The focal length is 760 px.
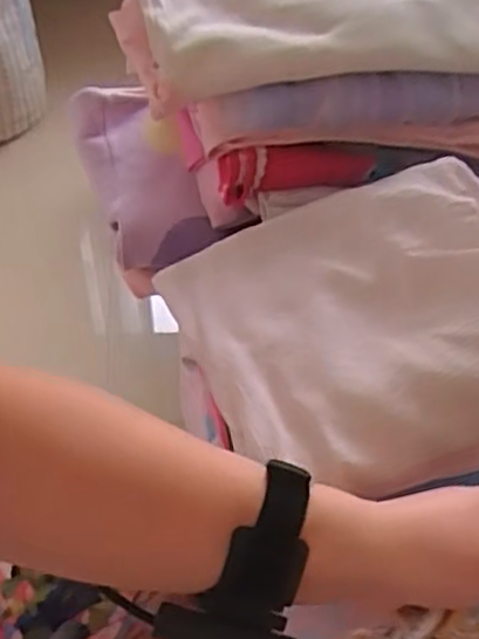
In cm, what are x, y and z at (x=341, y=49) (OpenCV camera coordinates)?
(7.5, -19.3, 57.5)

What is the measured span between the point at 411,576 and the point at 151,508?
0.125m

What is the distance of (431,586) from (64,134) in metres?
1.453

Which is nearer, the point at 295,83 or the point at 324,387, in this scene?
the point at 324,387

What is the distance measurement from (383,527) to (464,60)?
15.78 inches

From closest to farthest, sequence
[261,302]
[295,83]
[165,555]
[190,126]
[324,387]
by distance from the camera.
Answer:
[165,555] < [324,387] < [261,302] < [295,83] < [190,126]

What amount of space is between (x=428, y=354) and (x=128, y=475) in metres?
0.227

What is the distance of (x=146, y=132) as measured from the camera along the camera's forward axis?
0.746 m

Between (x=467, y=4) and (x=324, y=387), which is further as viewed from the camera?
(x=467, y=4)

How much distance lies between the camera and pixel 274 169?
2.071 feet

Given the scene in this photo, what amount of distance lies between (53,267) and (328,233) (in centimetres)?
122.4

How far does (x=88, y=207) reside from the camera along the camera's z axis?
5.446 ft

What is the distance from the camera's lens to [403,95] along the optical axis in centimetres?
60.3

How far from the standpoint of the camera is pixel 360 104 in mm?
602

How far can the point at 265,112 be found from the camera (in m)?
0.600

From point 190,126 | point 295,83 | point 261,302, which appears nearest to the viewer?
point 261,302

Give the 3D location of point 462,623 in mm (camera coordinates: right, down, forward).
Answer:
(110, 151, 357)

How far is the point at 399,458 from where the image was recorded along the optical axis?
446 millimetres

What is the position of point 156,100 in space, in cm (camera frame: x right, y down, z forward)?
(-5.9, -15.6, 57.8)

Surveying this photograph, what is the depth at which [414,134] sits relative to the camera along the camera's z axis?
2.071 ft

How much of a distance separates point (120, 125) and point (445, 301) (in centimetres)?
41.3

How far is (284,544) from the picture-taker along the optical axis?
0.337m
